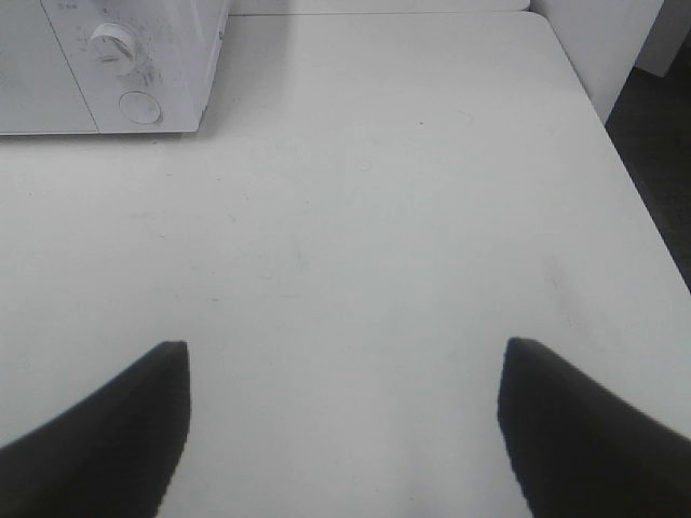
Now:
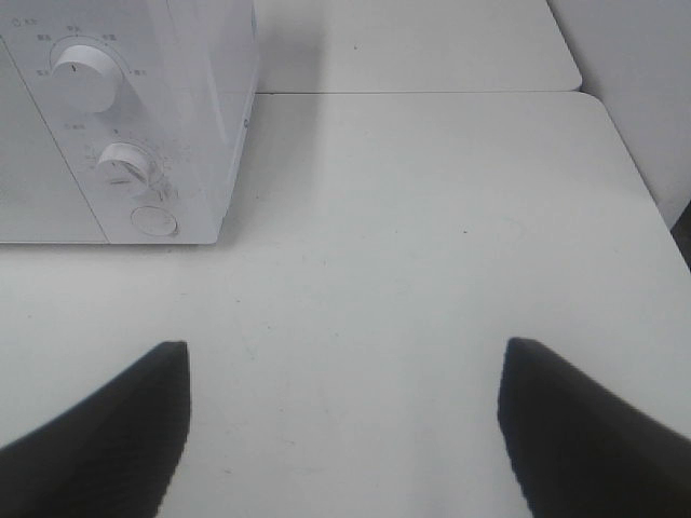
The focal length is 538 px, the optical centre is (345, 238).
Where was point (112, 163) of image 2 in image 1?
[103, 39]
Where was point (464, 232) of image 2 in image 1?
[421, 123]
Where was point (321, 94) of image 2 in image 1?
[290, 15]
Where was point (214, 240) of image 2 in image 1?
[195, 128]
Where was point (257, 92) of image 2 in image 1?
[231, 14]
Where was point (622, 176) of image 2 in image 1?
[562, 77]
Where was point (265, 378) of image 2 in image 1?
[245, 236]
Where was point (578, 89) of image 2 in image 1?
[526, 9]
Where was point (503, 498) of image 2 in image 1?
[448, 313]
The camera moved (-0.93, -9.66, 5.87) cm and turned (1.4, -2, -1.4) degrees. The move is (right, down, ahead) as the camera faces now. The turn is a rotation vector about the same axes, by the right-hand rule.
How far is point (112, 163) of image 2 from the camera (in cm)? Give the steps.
Same point in image 1: (103, 39)
Lens distortion: small
With the camera's turn undone = (103, 39) rotated by (-1.4, 2, 1.4) degrees = (132, 51)
Shift in y = 51 − 163 = -112 px
Pixels from centre = 51 − 238 = -187 px
Depth = (focal length × move down − pixels from centre × move ahead) ÷ shift = (538 × (-9.66) − (-187) × 5.87) ÷ (-112) = (-5197.08 − (-1097.69)) ÷ (-112) = -4099.39 ÷ (-112) = 36.6 cm
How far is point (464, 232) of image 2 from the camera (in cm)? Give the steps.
Same point in image 1: (421, 123)
Lens distortion: small
With the camera's turn undone = (421, 123) rotated by (-1.4, 2, 1.4) degrees = (442, 138)
Shift in y = 138 − 232 = -94 px
Pixels from centre = 138 − 238 = -100 px
Depth = (focal length × move down − pixels from centre × move ahead) ÷ shift = (538 × (-9.66) − (-100) × 5.87) ÷ (-94) = (-5197.08 − (-587)) ÷ (-94) = -4610.08 ÷ (-94) = 49.0 cm
